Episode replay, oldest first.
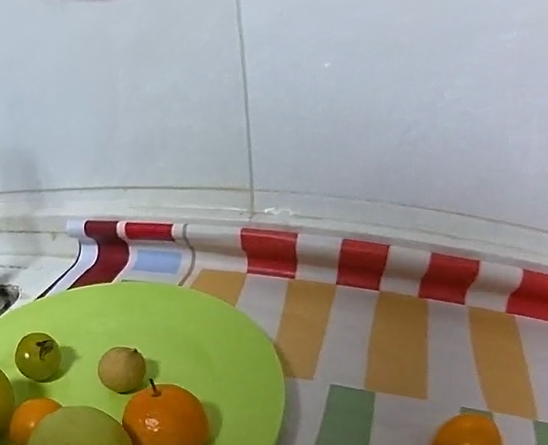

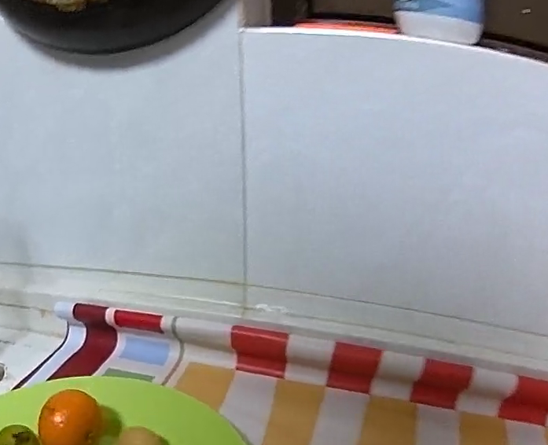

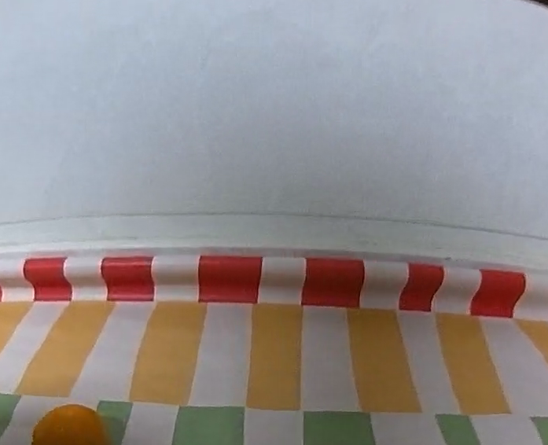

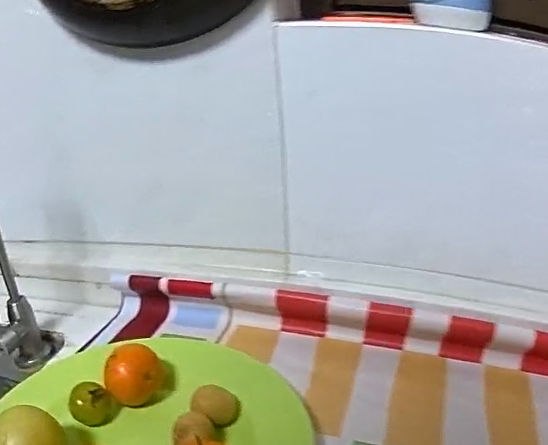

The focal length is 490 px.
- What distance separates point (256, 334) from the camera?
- 39.5 cm
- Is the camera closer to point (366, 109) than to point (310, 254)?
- yes
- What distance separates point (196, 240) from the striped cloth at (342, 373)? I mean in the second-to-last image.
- 14.4 cm
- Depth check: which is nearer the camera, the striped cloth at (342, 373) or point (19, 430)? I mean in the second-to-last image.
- point (19, 430)
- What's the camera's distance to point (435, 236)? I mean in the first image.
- 35.3 cm
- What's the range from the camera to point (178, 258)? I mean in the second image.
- 36.7 cm
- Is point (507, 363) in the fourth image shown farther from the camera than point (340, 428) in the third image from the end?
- yes
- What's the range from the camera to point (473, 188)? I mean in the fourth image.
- 34.2 cm
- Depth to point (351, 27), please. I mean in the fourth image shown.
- 32.7 cm
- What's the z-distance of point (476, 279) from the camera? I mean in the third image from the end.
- 31.8 cm
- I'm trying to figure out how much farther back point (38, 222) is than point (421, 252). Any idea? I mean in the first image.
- 8.0 cm
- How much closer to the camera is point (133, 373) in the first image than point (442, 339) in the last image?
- 11.5 cm
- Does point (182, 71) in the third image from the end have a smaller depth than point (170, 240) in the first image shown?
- yes
